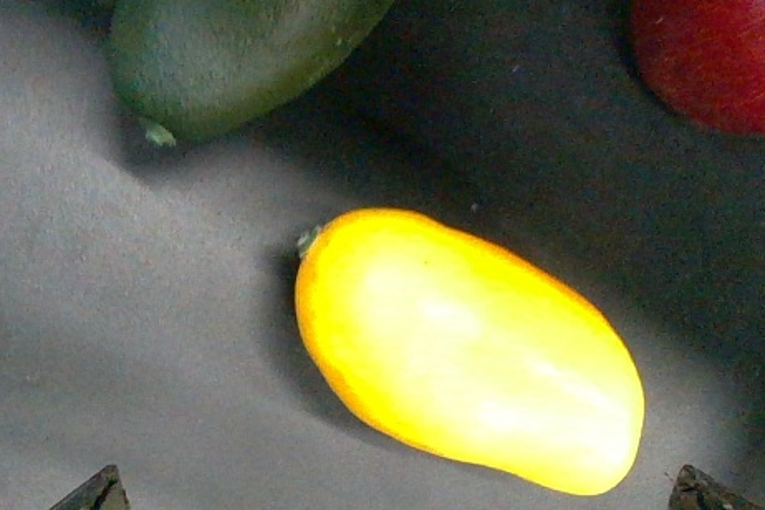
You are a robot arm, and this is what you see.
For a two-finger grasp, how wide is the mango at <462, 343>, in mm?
About 59 mm.
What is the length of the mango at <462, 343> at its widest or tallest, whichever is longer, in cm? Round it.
About 11 cm.
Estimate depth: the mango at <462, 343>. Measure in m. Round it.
About 0.17 m.
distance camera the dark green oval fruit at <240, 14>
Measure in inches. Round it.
About 6 in.
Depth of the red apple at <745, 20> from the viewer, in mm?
About 179 mm.
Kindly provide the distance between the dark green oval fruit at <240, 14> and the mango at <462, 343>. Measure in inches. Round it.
About 4 in.
